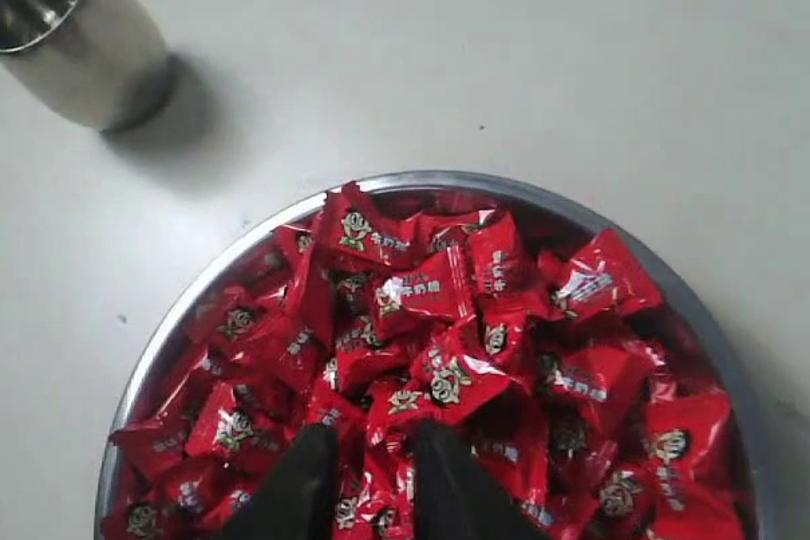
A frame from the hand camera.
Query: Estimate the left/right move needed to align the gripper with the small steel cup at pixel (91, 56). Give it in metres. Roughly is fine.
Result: Left by 0.13 metres.
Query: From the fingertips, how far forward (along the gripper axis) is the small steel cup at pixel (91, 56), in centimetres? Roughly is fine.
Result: Approx. 24 centimetres.
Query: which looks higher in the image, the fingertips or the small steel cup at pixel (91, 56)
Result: The small steel cup at pixel (91, 56).
